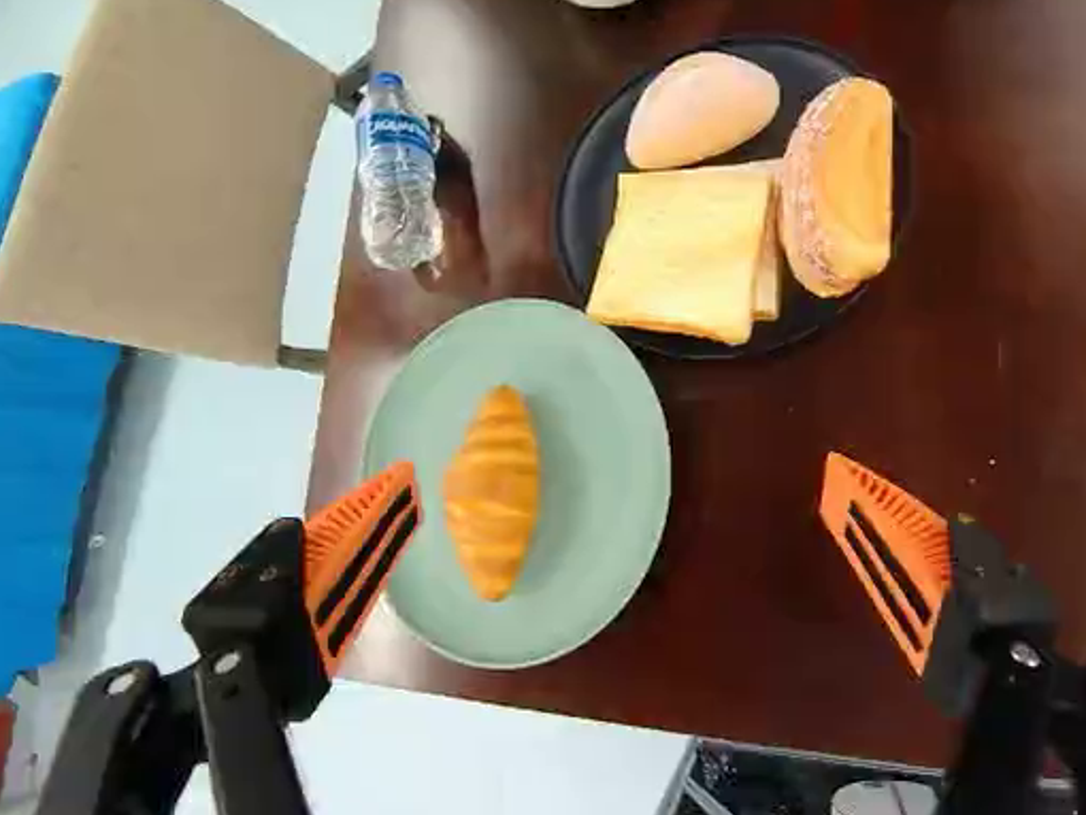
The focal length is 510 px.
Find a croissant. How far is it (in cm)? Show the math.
Position in the image: (490, 492)
Edge pixels: (490, 390), (490, 599)
Size in pixels = 599 − 390 = 209 px
True size ≈ 14.0 cm
Distance = focal length × true size / size in pixels = 510 × 14.0 / 209 = 34.2 cm
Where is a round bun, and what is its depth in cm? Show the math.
Position in the image: (705, 109)
Edge pixels: (626, 136), (774, 77)
Size in pixels = √((774 − 626)² + (136 − 77)²) = 159 px
True size ≈ 11.0 cm
Distance = focal length × true size / size in pixels = 510 × 11.0 / 159 = 35.3 cm
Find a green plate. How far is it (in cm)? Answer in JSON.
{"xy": [612, 528], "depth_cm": 33.9}
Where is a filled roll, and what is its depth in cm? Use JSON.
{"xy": [840, 188], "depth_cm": 29.4}
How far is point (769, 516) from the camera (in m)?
0.32
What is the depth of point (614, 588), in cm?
32.5
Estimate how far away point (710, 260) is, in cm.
32.9
